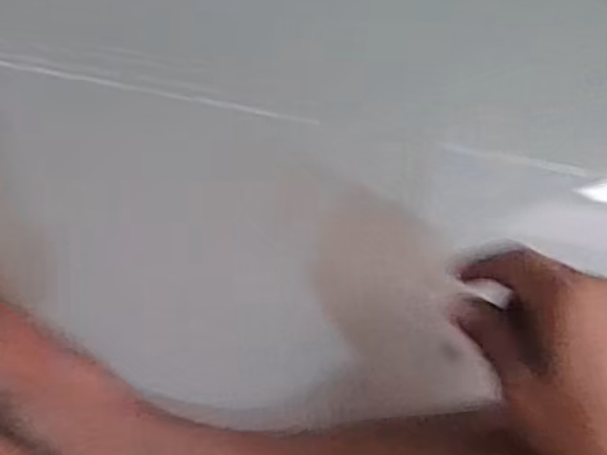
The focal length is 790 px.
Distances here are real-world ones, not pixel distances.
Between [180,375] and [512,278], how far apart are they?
0.789 feet

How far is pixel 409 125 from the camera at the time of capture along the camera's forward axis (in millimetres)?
664

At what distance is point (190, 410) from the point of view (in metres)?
0.53

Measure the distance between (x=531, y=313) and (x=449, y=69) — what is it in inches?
12.56

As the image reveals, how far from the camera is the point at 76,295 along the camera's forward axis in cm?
54.9

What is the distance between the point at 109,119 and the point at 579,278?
0.33 metres

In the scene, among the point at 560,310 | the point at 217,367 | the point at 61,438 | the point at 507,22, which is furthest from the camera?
the point at 507,22

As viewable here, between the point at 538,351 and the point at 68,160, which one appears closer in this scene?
the point at 538,351

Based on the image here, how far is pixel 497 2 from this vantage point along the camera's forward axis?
62.7 centimetres

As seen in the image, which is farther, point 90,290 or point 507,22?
point 507,22

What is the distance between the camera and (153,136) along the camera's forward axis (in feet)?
1.82

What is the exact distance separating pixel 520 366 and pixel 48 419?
0.874ft

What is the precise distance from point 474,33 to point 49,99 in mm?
329

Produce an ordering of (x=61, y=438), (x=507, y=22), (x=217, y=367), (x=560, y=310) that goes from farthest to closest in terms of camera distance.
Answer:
(x=507, y=22) → (x=217, y=367) → (x=61, y=438) → (x=560, y=310)

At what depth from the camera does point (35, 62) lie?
21.65 inches

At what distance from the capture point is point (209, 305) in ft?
1.77

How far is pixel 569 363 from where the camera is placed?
362mm

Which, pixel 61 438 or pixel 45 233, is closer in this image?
pixel 61 438

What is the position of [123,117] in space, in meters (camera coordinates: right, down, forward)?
(-0.118, -0.075, 0.555)

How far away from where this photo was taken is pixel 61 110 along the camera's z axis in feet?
1.81

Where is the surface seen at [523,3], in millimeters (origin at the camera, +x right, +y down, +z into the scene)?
(179, -184, 620)

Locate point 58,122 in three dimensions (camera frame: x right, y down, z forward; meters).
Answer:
(-0.158, -0.070, 0.553)

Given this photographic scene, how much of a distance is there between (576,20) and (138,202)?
36.4cm
